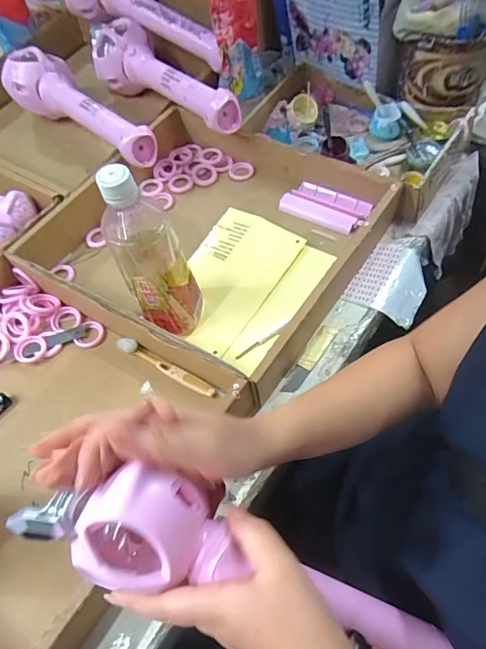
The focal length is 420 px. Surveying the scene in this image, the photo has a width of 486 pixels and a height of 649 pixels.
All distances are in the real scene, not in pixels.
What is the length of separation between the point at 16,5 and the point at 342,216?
66.8cm

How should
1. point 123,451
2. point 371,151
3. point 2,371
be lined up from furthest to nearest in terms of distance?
point 371,151 > point 2,371 > point 123,451

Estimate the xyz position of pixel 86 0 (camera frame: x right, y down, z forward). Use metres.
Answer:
(-0.242, -0.485, 0.867)

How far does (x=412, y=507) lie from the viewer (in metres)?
0.361

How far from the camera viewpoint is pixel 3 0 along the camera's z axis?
86.9 cm

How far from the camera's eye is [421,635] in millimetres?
241

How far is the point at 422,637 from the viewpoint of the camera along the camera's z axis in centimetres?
24.0

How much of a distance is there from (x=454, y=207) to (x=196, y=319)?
1.323ft

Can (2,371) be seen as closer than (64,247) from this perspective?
Yes

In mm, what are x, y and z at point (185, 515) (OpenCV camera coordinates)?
(-36, 123, 242)

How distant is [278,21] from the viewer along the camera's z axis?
0.780m

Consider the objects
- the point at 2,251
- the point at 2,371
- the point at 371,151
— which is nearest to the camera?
the point at 2,371

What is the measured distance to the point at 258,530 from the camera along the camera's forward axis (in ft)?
0.793

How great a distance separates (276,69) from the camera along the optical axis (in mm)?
793

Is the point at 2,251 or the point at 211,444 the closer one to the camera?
the point at 211,444

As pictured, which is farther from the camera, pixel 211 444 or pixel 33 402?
pixel 33 402

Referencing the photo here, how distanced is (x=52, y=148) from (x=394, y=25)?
0.537m

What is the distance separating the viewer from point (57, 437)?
25.8cm

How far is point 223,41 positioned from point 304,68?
15.4 cm

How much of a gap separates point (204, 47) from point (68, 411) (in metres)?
0.609

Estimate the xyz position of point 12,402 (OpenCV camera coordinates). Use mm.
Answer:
(-262, 104, 502)

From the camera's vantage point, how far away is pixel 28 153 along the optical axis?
30.75 inches

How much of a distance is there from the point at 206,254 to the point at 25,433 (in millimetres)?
311
